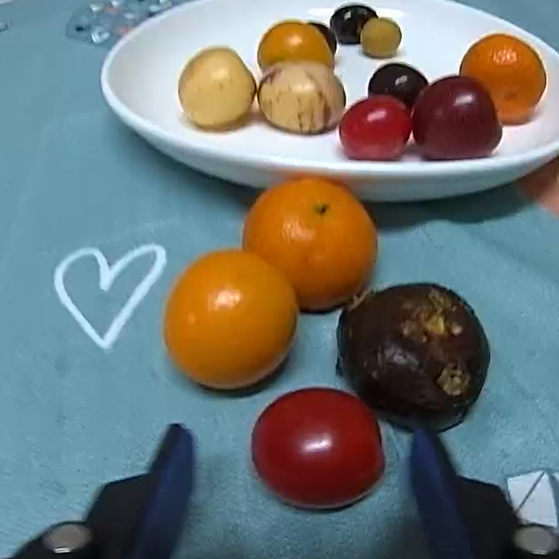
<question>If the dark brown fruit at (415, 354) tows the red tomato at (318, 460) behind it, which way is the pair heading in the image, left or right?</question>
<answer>Right.</answer>
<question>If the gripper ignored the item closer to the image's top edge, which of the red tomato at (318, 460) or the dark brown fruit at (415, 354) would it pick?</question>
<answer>The red tomato.</answer>
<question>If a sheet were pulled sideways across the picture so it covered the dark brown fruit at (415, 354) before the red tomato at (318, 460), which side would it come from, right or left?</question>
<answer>Right.</answer>
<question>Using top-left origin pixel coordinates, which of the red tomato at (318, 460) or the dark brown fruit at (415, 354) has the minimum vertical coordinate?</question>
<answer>The dark brown fruit.</answer>
